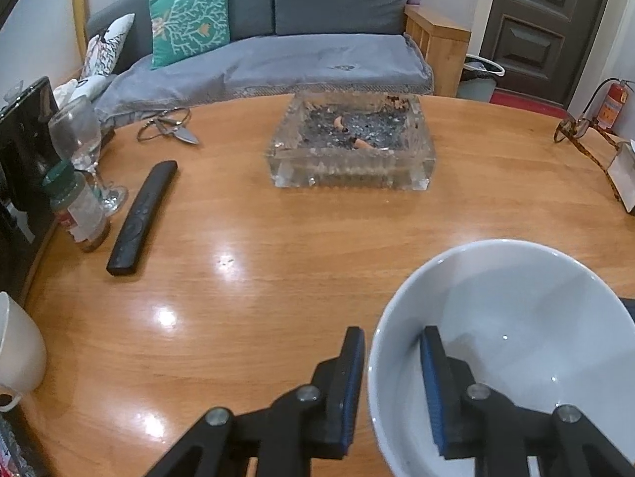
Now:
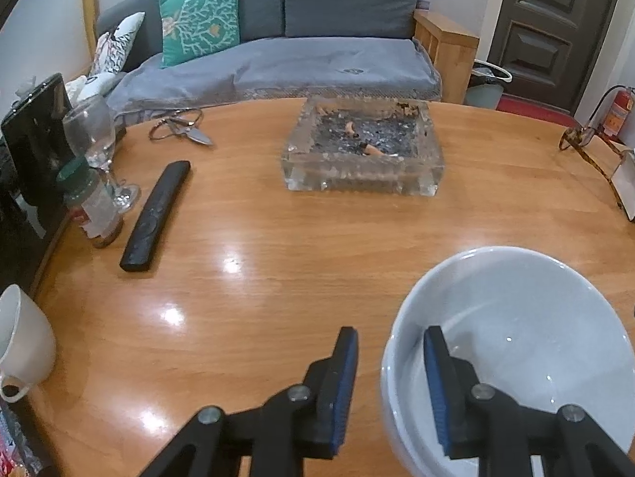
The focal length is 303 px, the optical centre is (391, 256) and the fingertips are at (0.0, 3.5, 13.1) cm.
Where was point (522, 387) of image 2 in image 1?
[519, 386]
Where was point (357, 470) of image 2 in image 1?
out of view
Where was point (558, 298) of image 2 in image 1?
[558, 290]
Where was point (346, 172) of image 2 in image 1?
[334, 167]
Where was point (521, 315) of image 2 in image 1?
[519, 311]
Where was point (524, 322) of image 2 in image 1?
[522, 318]
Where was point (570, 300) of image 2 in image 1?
[571, 292]
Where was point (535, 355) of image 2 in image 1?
[534, 352]
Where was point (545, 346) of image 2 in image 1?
[544, 343]
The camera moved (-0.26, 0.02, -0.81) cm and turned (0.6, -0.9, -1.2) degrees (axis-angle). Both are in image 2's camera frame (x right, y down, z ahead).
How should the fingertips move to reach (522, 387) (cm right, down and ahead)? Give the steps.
In image 1: (519, 386)
Lens distortion: too large to triangulate
Estimated depth ≈ 13.8 cm
Right of the camera ≈ 6.9 cm
Down from the camera ≈ 6.8 cm
From the fingertips = (right, down, depth) − fingertips = (6.9, 6.8, 13.8) − (0.0, 3.5, 13.1) = (6.9, 3.3, 0.7) cm
Is that point where the fingertips would close? no
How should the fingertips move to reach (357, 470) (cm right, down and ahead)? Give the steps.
In image 1: out of view, so can't triangulate
Estimated depth ≈ 14.5 cm
Right of the camera ≈ -2.0 cm
Down from the camera ≈ 12.6 cm
From the fingertips = (right, down, depth) − fingertips = (-2.0, 12.6, 14.5) − (0.0, 3.5, 13.1) = (-2.0, 9.1, 1.4) cm
Is that point where the fingertips would close? no
